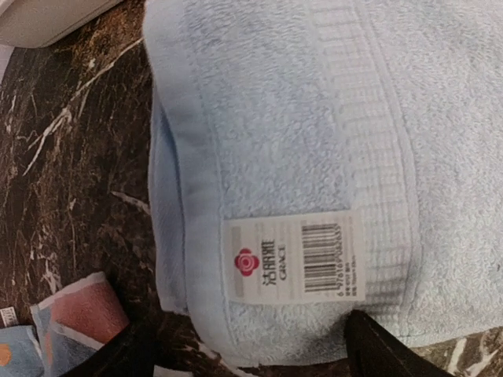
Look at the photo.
Question: Does the extended centerline of the gripper come within 4.2 cm of the cloth at (306, 106)? Format: JSON
Answer: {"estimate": false}

Question: What's the forward offset of the cloth at (306, 106) from the fingertips along the tool axis? In centimetres, please. Format: JSON
Answer: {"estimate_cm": 4.1}

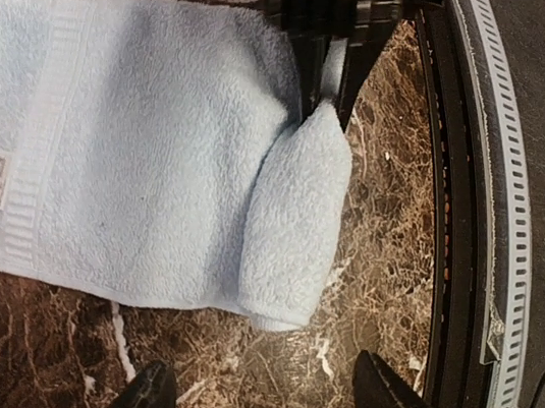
Question: What's the forward offset of the cloth at (171, 185) from the fingertips along the tool axis? In centimetres, please. Format: JSON
Answer: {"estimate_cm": 10.4}

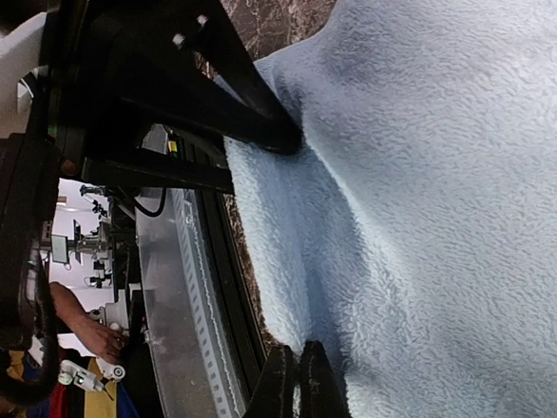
Question: What's the forward offset of the cloth at (430, 239) from the fingertips along the tool axis? In centimetres, please. Format: JSON
Answer: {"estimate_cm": 0.8}

